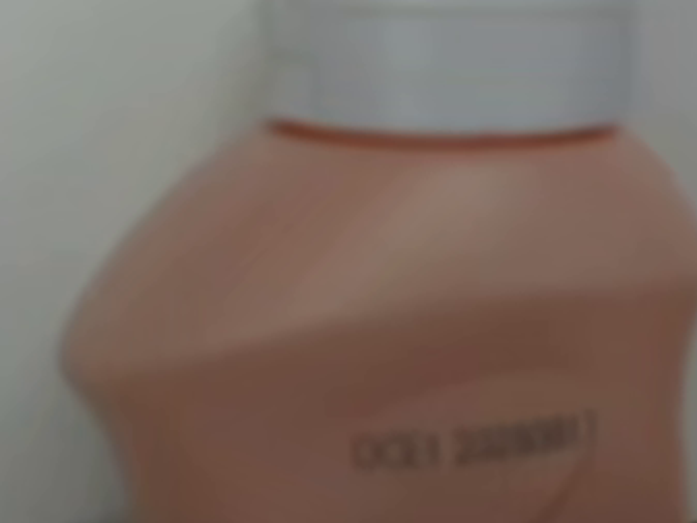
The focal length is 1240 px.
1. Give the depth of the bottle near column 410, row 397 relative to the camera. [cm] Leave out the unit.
9.3
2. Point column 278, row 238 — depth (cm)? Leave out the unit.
9.7
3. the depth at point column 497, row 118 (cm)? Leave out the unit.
9.8
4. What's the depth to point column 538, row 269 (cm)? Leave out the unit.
9.5
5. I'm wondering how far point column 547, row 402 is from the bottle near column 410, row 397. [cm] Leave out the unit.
1.1
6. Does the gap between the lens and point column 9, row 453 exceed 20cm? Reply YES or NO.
NO
